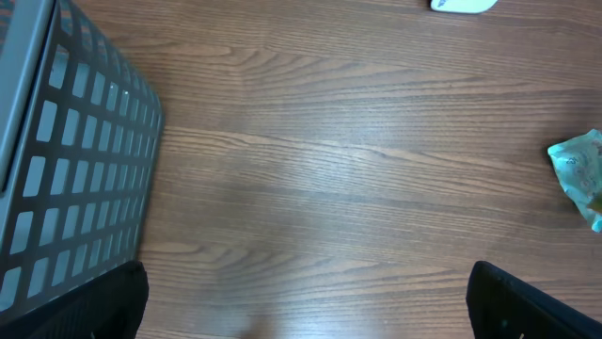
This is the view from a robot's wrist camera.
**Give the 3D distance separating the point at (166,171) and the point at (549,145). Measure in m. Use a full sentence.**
Between the point at (166,171) and the point at (549,145), the distance is 0.559 m.

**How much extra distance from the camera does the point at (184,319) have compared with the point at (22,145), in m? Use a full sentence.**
Taking the point at (22,145) as the reference, the point at (184,319) is farther away by 0.251 m.

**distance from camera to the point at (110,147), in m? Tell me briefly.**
The point at (110,147) is at a depth of 0.284 m.

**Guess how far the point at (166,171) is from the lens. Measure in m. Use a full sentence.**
The distance between the lens and the point at (166,171) is 0.431 m.

